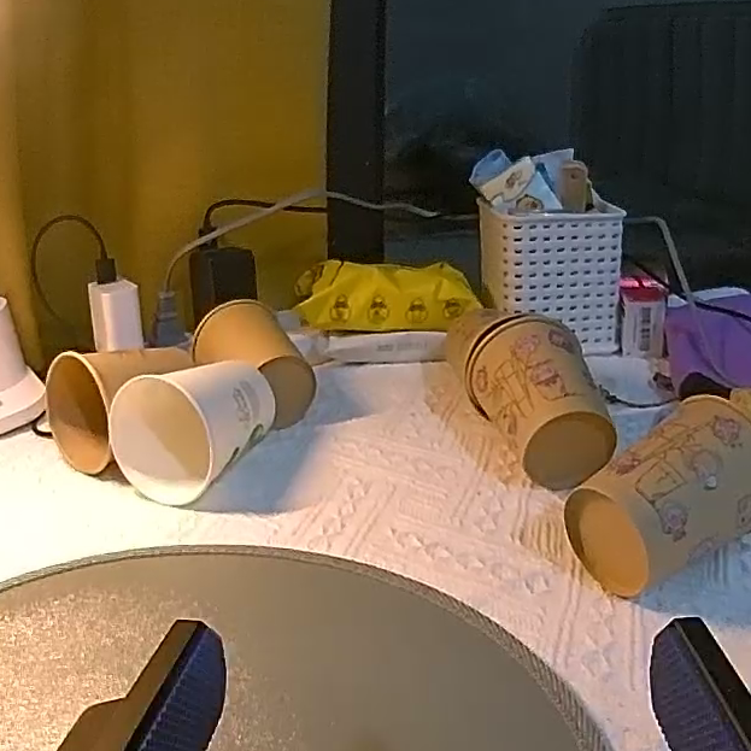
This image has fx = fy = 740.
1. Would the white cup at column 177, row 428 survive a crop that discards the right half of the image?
yes
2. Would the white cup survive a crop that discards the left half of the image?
no
